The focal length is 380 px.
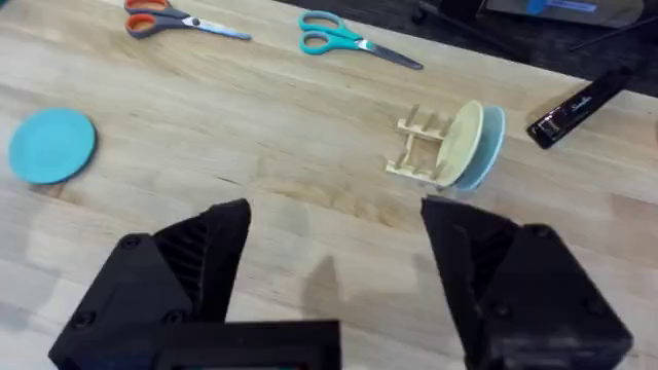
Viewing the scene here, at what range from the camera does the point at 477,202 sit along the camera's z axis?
0.520 metres

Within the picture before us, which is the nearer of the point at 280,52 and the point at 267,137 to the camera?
the point at 267,137

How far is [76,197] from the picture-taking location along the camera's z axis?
1.668ft

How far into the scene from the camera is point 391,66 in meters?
0.588

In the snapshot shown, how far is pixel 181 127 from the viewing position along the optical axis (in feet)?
1.789

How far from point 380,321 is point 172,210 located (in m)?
0.310

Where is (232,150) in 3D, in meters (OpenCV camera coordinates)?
(-0.143, -0.041, 0.536)

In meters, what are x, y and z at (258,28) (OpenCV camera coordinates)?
(-0.120, -0.244, 0.605)

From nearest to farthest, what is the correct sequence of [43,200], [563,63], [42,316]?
[42,316]
[43,200]
[563,63]

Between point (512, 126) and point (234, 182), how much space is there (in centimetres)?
41.2

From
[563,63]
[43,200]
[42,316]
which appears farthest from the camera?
[563,63]

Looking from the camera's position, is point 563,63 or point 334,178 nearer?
point 334,178

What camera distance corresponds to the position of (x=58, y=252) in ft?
1.591

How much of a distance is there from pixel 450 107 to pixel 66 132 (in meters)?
0.559

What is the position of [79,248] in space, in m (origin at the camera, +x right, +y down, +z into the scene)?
(-0.329, 0.089, 0.487)

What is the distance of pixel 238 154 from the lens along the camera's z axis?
53.4 cm

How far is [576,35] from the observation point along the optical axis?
5.747ft

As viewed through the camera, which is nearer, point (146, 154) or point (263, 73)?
point (146, 154)

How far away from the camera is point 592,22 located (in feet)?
5.684

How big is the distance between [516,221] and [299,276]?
0.302 m

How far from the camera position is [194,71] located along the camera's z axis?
0.576m

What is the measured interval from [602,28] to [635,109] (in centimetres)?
156.7

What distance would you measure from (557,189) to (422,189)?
192 millimetres
